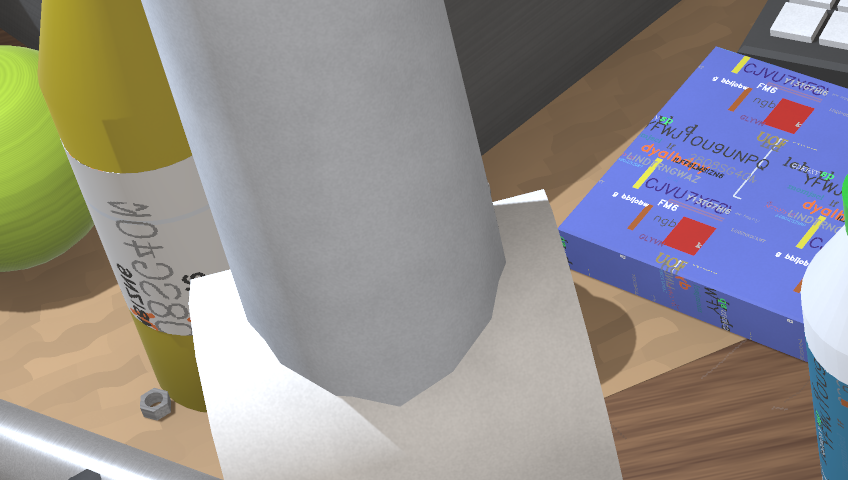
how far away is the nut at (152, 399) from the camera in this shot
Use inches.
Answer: 33.3 inches
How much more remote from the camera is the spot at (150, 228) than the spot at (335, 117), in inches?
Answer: 9.1 inches
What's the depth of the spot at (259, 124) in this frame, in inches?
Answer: 21.5 inches
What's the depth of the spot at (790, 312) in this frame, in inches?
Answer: 31.3 inches
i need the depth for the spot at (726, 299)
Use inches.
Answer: 31.8 inches
